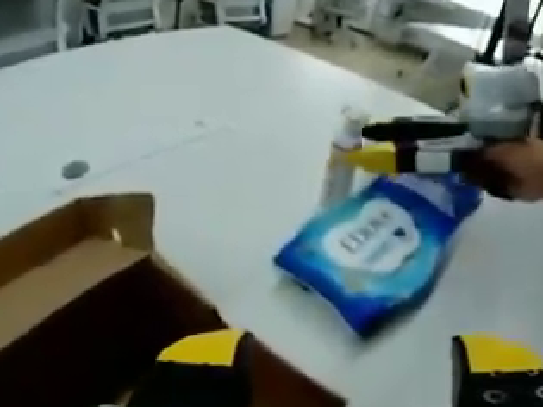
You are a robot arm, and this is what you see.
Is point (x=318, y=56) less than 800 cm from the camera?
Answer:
Yes.
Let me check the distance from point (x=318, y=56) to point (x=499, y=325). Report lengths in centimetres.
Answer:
About 370.3 cm, straight-line.
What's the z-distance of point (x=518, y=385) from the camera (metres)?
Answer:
About 0.068 m.
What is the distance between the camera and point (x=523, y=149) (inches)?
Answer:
Roughly 11.3 in.
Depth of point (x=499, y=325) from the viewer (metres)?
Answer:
Maybe 0.301 m.
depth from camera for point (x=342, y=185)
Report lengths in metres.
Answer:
It's about 0.405 m away.
